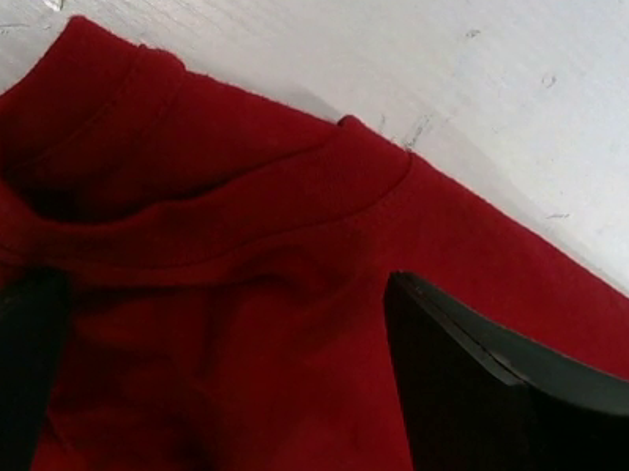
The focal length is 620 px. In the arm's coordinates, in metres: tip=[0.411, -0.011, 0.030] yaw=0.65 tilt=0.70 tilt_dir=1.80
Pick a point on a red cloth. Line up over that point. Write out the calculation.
Red cloth: at (229, 227)
Spot straight below the gripper: (219, 278)
Offset right in the picture ~ 0.002 m
Offset up in the picture ~ 0.013 m
Picture right, in the arm's axes = (cos(yaw), sin(yaw)) = (cos(0.65), sin(0.65)) = (0.796, 0.605)
Picture up, in the arm's axes = (-sin(yaw), cos(yaw)) = (-0.605, 0.796)
Move = offset right * picture right + offset up * picture up = 0.002 * (0.796, 0.605) + 0.013 * (-0.605, 0.796) = (-0.006, 0.012) m
Target = tip + move = (0.411, -0.011) + (-0.006, 0.012) = (0.405, 0.001) m
Distance to move = sqrt((-0.006)**2 + 0.012**2) = 0.013 m
Already lined up (within 0.02 m)? 0.013 < 0.02, so yes
